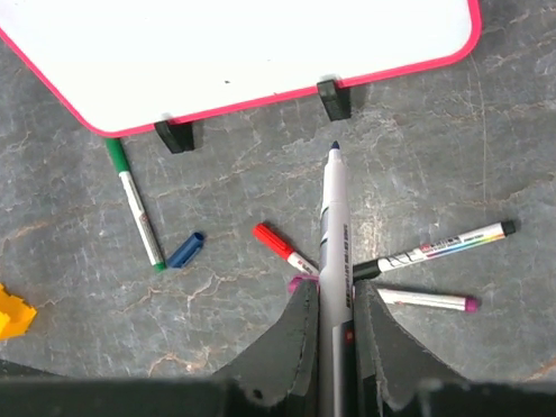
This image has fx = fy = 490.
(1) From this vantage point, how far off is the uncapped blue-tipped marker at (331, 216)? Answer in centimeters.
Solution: Somewhere near 15.6 cm.
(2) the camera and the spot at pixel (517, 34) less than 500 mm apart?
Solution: yes
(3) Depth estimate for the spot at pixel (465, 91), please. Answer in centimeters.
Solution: Looks like 32.7 cm.
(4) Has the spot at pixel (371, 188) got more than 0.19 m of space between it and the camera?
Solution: yes
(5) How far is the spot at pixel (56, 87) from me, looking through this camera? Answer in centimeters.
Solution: The spot at pixel (56, 87) sits about 43.8 cm away.
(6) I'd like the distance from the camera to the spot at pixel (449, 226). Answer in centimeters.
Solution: Roughly 33.5 cm from the viewpoint.
